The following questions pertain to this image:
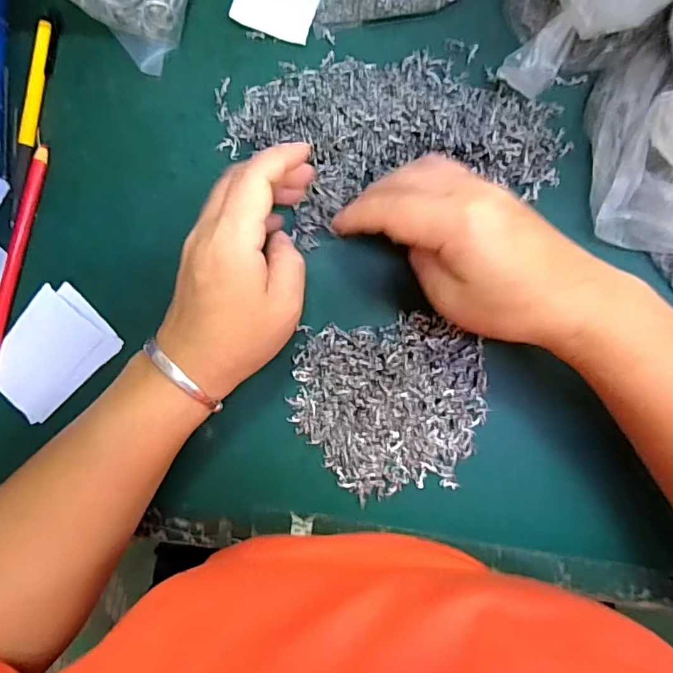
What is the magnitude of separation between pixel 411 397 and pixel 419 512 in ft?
0.232

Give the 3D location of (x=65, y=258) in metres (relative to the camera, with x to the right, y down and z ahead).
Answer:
(-0.174, -0.050, 0.303)

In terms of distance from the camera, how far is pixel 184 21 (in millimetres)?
301

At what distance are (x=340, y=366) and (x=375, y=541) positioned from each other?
101 millimetres

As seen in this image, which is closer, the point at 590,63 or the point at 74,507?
the point at 74,507

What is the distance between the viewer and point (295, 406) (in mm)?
310

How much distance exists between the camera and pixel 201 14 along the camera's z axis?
30.5 centimetres

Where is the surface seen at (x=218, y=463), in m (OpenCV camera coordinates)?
(-0.075, 0.080, 0.312)

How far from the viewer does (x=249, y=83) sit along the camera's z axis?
30.7cm

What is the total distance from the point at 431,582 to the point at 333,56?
298mm

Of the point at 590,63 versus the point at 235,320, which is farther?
the point at 590,63

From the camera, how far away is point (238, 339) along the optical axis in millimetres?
237

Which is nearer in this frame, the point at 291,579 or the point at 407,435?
the point at 291,579

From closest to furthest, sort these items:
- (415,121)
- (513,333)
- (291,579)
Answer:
(291,579)
(513,333)
(415,121)

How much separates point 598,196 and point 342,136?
15.4cm

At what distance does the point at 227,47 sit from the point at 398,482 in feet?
0.959

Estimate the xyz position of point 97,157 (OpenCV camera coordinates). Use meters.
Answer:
(-0.155, -0.116, 0.306)

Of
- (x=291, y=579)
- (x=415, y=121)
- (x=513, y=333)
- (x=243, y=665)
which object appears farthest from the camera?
(x=415, y=121)

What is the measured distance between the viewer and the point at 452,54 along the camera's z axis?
31.0 cm

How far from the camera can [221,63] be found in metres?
0.306

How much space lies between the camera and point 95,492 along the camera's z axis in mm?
230

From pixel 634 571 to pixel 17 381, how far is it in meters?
0.396

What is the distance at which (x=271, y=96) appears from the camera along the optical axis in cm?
30.3
